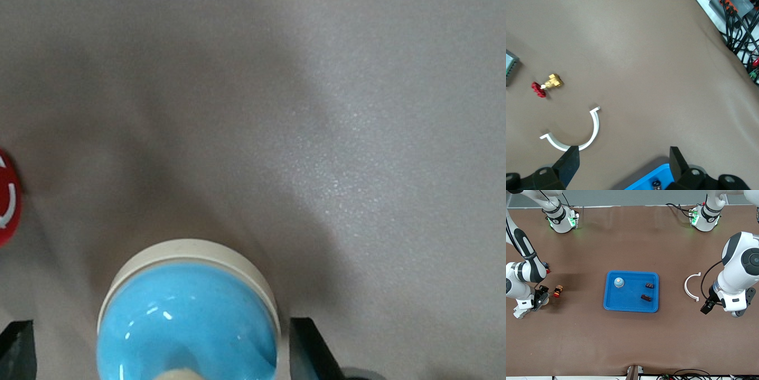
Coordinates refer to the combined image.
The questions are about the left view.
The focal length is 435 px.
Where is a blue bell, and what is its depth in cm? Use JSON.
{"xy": [188, 341], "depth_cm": 12.2}
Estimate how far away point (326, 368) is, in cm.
11.6
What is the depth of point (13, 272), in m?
0.160
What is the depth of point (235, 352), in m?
0.124
